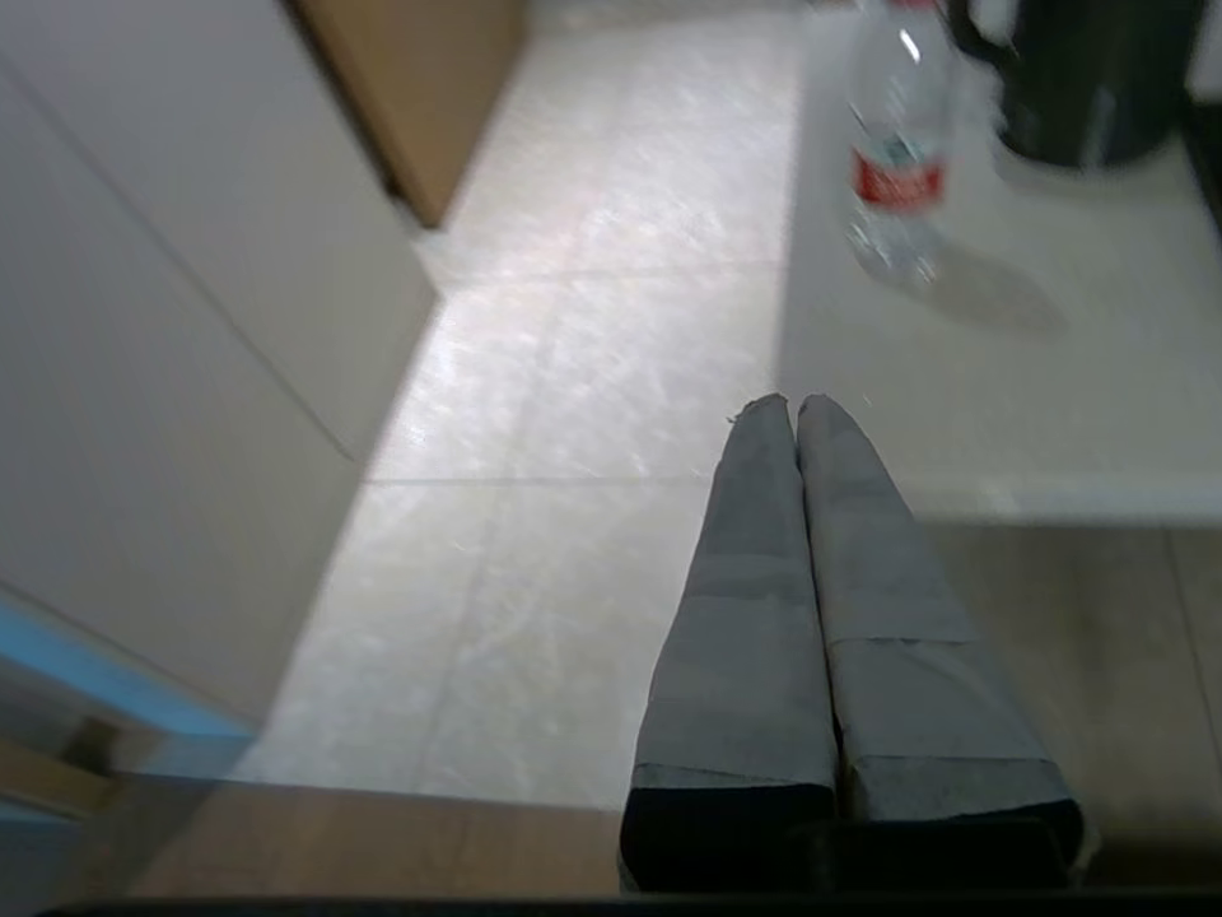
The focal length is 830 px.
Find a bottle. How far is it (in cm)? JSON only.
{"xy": [904, 49], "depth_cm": 48.3}
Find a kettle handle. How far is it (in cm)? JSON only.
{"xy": [978, 46], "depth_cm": 59.4}
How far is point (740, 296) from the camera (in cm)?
186.0
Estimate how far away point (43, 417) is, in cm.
104.2
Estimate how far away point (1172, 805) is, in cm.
113.0
